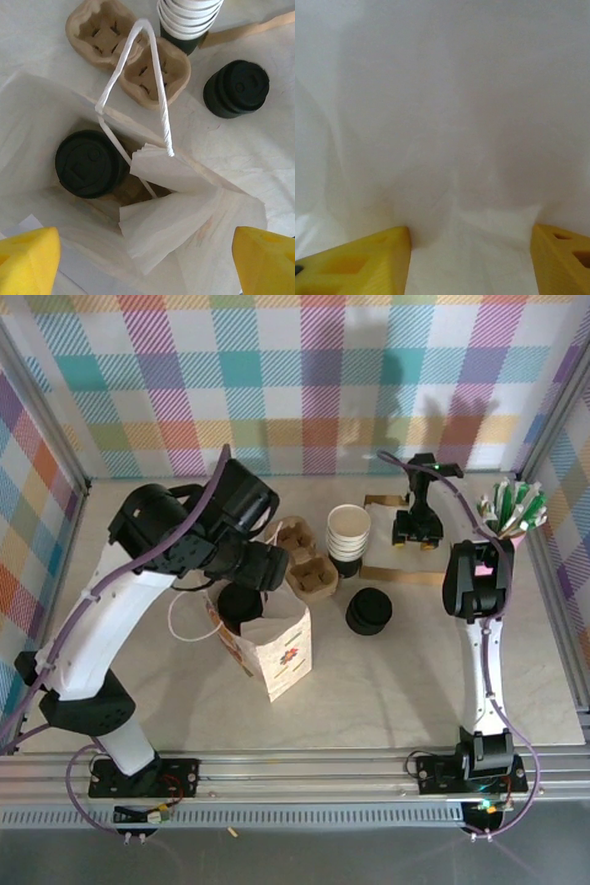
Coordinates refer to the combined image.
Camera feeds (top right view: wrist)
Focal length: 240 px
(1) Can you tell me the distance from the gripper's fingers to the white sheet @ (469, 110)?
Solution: 50 mm from the fingertips.
